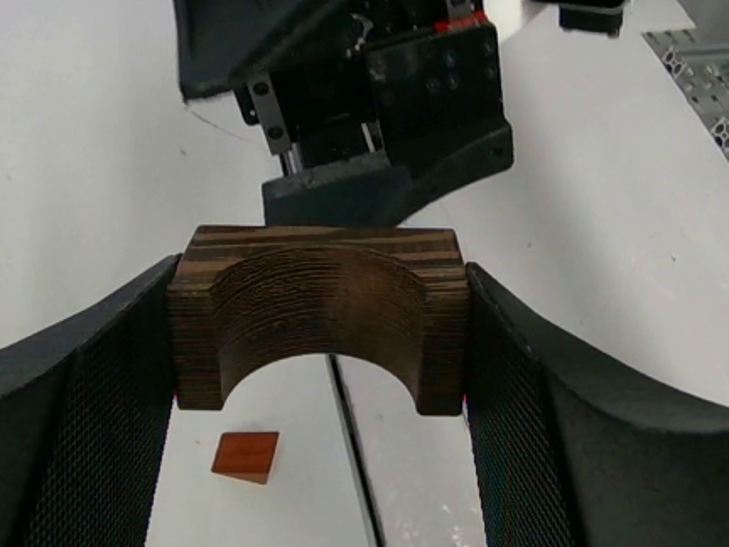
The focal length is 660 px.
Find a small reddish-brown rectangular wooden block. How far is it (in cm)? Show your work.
Pixel: (245, 453)
Opposite edges: (220, 446), (273, 459)
Size in pixels = sqrt((273 - 220)^2 + (459 - 446)^2) = 55 px
Actual size: about 4.1 cm
Depth = focal length * actual size / size in pixels = 660 * 4.1 / 55 = 49.2 cm
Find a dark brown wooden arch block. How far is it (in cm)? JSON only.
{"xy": [260, 296], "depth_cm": 14.1}
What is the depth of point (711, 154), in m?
0.755
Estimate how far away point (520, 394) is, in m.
0.092
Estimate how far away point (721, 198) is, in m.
0.722
